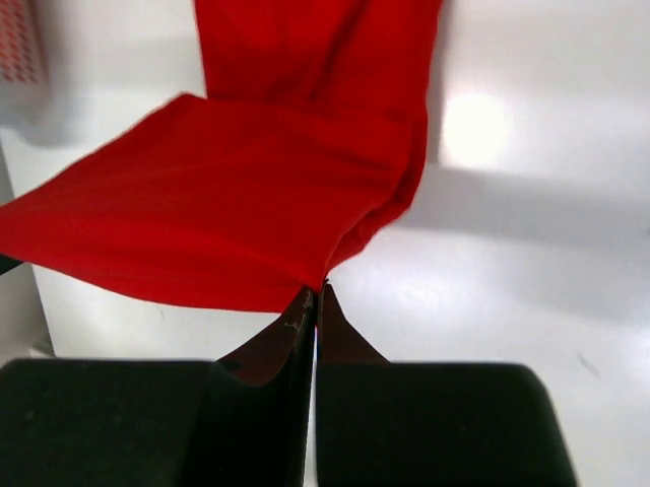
Camera-to-point (x=625, y=180) range?
About 8.8 inches
Depth estimate for point (x=276, y=57), please.
About 11.5 inches
What's the depth to point (x=385, y=288)?
About 12.5 inches
In this image, which is closer: point (x=577, y=139) or point (x=392, y=242)?
Point (x=577, y=139)
How much farther away does point (x=464, y=241) sit than point (x=284, y=281)?
About 4.9 inches
How much is the distance from point (x=577, y=139) to point (x=385, y=288)?
About 6.5 inches
how far away is point (x=276, y=57) from point (x=464, y=241)
About 7.5 inches
